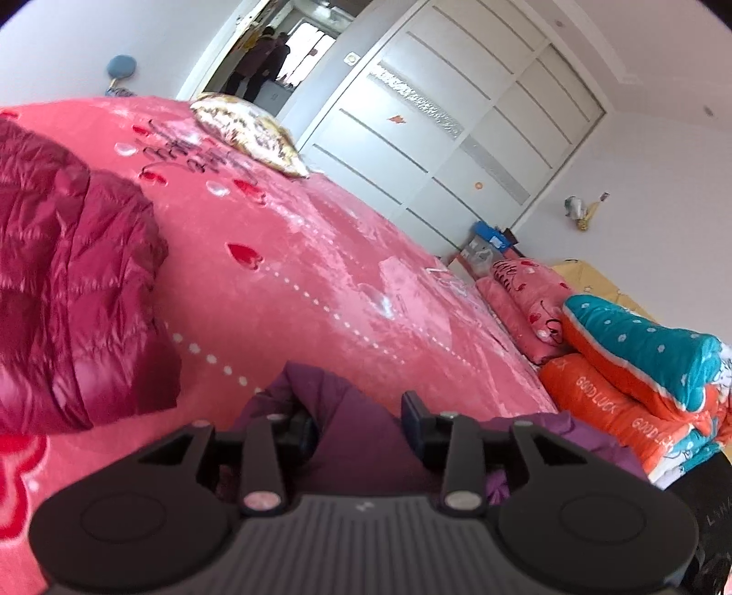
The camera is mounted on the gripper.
Q1. Give me the depth of the white wardrobe seen at (458,133).
1. 15 ft
2. 7 ft
3. 32 ft
A1. 2

Q2. Find the distance between the dark red quilted jacket seen at (73,293) and the surface at (440,155).
1. 8 ft
2. 4 ft
A2. 1

Q3. How far does the camera sit from the surface at (309,154)?
1. 4 ft
2. 7 ft
A3. 2

